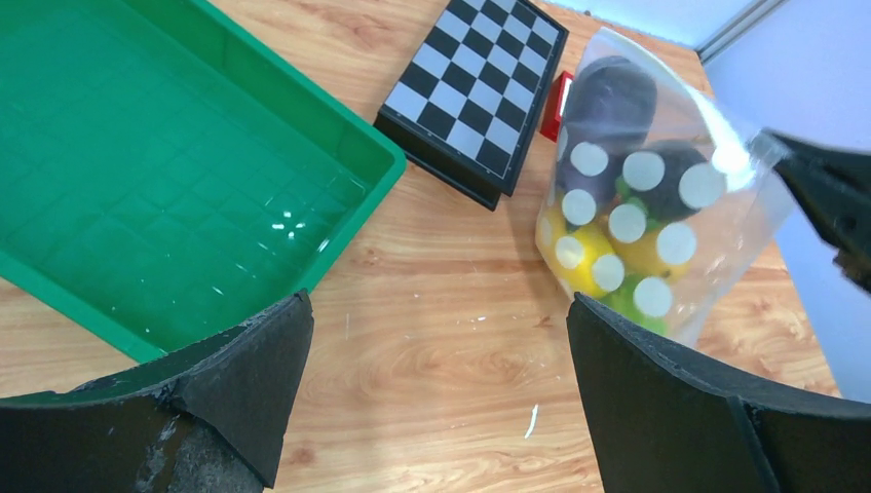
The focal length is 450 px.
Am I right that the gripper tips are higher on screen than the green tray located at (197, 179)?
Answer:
no
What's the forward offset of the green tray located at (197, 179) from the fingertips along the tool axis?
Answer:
about 7.7 in
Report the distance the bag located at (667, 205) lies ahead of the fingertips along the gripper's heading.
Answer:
about 5.3 in
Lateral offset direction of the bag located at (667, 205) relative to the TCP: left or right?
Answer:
right
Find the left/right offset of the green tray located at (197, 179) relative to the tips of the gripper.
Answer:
left: 8.0 in
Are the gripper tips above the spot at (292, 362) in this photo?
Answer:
yes
